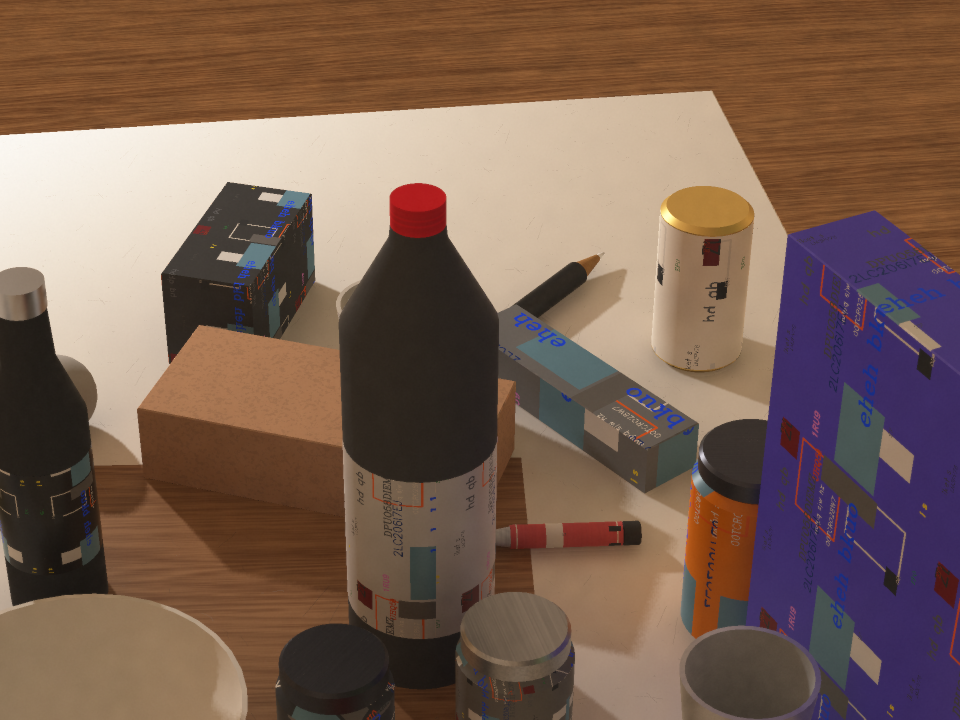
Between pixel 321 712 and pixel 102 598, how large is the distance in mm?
227

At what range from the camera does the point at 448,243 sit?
1.121 m

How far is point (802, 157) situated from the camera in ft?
10.397

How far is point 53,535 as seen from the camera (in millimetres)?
1253

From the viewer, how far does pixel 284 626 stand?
1293mm

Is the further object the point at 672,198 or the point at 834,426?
the point at 672,198

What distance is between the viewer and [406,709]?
1.235 meters

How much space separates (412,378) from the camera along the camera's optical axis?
3.678ft

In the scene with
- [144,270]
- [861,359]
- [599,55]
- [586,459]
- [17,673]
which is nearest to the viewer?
[861,359]

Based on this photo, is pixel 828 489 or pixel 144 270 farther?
pixel 144 270

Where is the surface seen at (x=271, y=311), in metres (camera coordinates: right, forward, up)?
(-0.151, 1.522, 0.035)

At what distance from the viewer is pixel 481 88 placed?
3345 millimetres

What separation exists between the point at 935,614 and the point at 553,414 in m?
0.452

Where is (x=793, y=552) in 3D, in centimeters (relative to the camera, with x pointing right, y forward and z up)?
(17.3, 116.1, -10.6)

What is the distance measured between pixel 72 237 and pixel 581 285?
407 millimetres

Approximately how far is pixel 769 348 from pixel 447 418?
47.3 cm

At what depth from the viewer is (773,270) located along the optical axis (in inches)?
64.54
